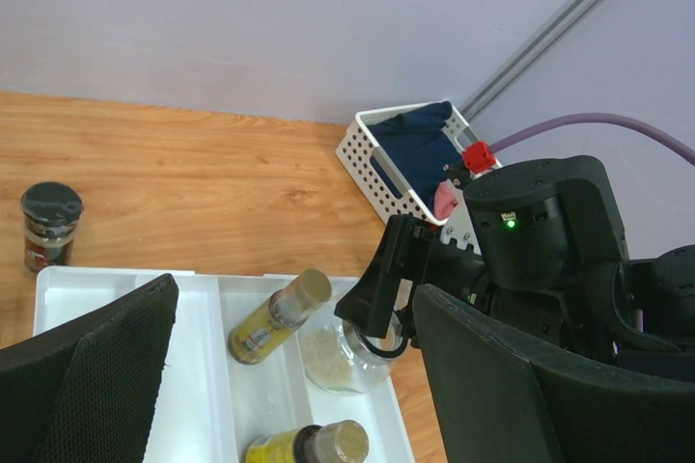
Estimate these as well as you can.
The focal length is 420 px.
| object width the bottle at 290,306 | 3.5 centimeters |
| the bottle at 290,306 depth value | 33.5 centimeters |
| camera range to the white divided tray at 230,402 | 38.8 centimeters |
